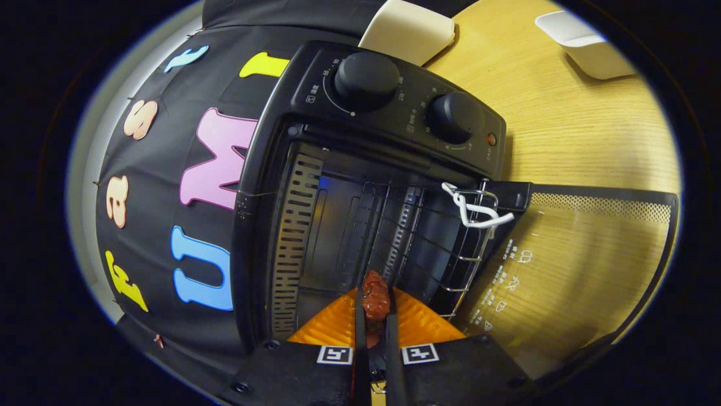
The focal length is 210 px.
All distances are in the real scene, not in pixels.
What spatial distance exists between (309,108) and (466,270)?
149mm

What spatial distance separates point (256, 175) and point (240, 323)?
11.6cm

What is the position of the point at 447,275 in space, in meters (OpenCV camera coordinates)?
(0.066, 0.063, 0.142)

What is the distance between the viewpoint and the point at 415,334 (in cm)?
8.0

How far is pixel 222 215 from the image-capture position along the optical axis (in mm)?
570

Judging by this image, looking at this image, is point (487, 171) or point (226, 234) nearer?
point (487, 171)

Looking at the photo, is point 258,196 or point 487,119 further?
point 487,119

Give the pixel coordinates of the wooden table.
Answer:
[567, 125]

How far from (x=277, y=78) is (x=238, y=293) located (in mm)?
778

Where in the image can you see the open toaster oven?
(315,176)

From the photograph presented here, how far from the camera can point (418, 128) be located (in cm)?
11.0

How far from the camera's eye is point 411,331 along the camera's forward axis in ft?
0.274

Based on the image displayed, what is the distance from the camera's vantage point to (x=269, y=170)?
9.8 centimetres

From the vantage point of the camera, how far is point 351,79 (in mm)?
87

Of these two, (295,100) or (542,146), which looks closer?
(295,100)

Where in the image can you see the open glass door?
(572, 272)

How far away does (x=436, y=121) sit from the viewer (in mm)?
108

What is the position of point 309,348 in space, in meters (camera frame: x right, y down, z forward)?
(-0.022, 0.068, 0.064)

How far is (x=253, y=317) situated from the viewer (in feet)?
0.357

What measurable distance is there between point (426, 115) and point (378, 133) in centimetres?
3.4

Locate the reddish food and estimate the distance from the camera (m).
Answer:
(375,299), 0.110 m
